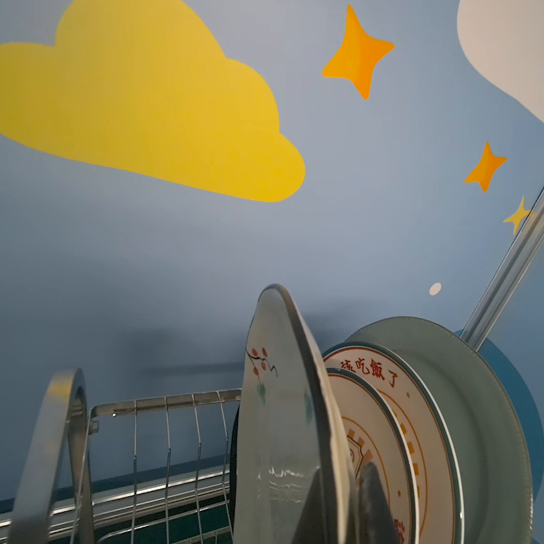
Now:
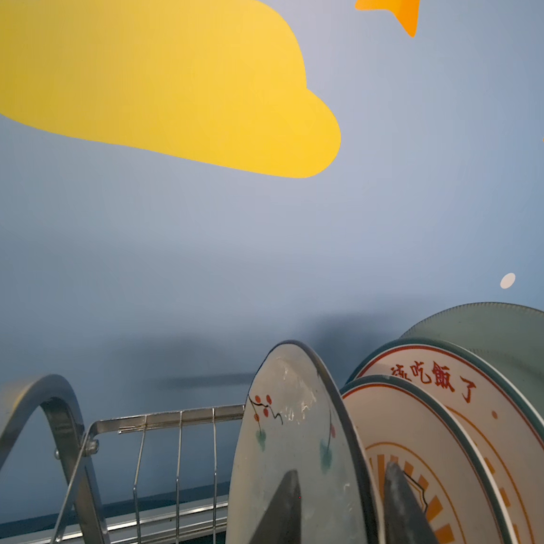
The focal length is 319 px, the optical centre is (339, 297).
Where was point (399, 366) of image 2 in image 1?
[347, 361]
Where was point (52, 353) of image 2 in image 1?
[30, 346]
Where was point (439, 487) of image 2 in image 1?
[371, 443]
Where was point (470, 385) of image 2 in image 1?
[394, 375]
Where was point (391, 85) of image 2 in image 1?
[347, 134]
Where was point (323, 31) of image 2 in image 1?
[295, 89]
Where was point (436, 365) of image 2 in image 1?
[373, 361]
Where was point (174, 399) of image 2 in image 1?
[142, 387]
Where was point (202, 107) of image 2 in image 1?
[189, 142]
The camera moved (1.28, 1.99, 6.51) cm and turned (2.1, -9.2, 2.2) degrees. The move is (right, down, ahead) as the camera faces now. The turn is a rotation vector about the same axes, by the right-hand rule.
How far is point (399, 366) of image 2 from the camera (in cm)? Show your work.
Same point in image 1: (347, 361)
Lens distortion: small
With the camera's turn undone = (347, 361) rotated by (-2.1, 9.2, -2.2) degrees = (402, 373)
Shift in y = 373 − 366 = 7 px, too small to triangulate
Estimated depth ≈ 21.1 cm
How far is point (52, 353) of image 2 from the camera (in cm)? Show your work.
Same point in image 1: (30, 346)
Lens distortion: small, but non-square pixels can throw off triangulation
Estimated depth ≈ 28.7 cm
